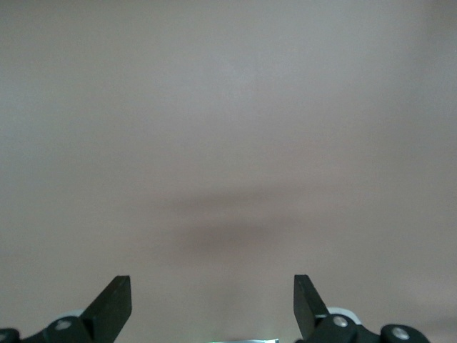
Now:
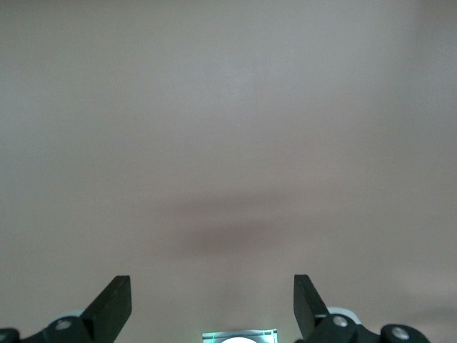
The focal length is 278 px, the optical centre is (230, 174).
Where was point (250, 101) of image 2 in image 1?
[252, 103]
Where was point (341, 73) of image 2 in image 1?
[347, 74]
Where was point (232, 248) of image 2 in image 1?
[233, 255]
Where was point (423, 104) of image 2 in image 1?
[432, 107]
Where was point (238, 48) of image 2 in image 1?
[239, 47]
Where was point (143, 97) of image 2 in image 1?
[140, 98]
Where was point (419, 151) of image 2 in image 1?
[427, 156]
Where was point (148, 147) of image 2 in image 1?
[145, 151]
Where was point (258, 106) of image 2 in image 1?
[260, 108]
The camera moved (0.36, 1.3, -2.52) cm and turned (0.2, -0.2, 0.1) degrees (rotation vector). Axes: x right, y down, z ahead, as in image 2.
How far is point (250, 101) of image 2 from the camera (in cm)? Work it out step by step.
Same point in image 1: (252, 103)
Lens distortion: small
Without the rotation = (252, 103) rotated by (-0.2, 0.2, -0.1) degrees = (253, 104)
Parallax in x = 253 − 250 = 3 px, too small to triangulate
Depth ≈ 61.6 cm
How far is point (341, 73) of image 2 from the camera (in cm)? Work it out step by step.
Same point in image 1: (347, 74)
Lens distortion: small
Without the rotation = (347, 74) rotated by (-0.2, 0.2, -0.1) degrees = (348, 75)
Parallax in x = 348 − 341 = 7 px, too small to triangulate
Depth ≈ 60.1 cm
